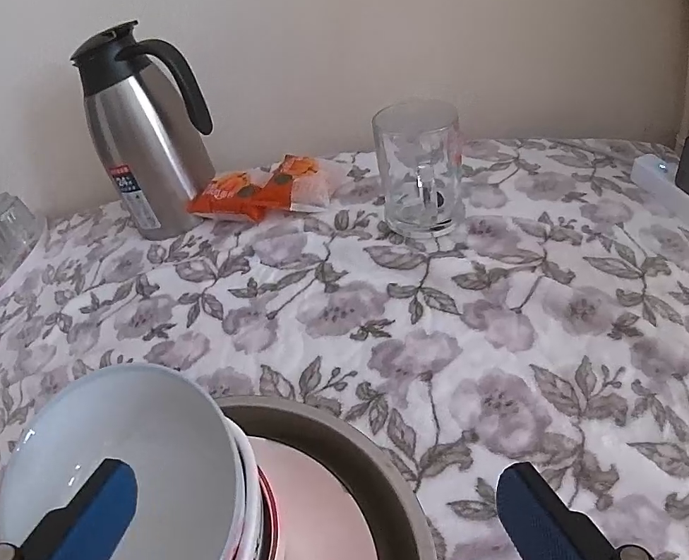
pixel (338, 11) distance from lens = 48 centimetres.
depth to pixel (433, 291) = 37 centimetres.
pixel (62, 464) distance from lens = 15 centimetres.
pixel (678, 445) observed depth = 22 centimetres.
